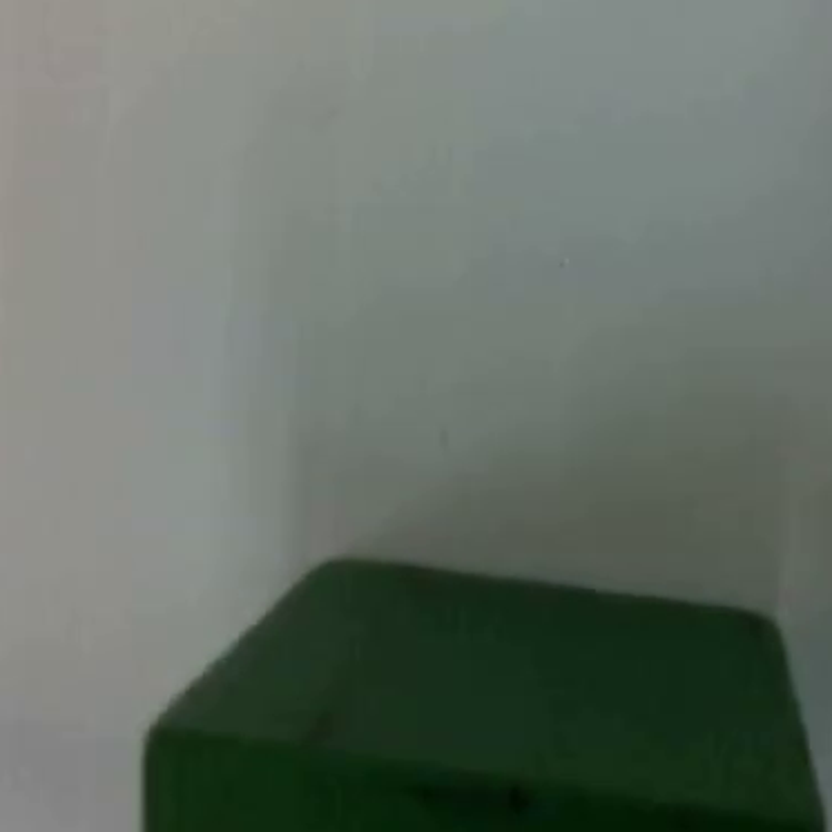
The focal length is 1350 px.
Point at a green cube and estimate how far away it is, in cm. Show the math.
Pixel: (429, 757)
Edges: (146, 753), (806, 753)
Size in the image = 806 − 146 = 660 px
Real size ≈ 5.4 cm
Depth = focal length × real size ÷ size in the image = 1350 × 5.4 ÷ 660 = 11.0 cm
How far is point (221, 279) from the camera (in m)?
0.154
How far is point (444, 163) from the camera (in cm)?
14.9
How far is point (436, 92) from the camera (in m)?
0.148
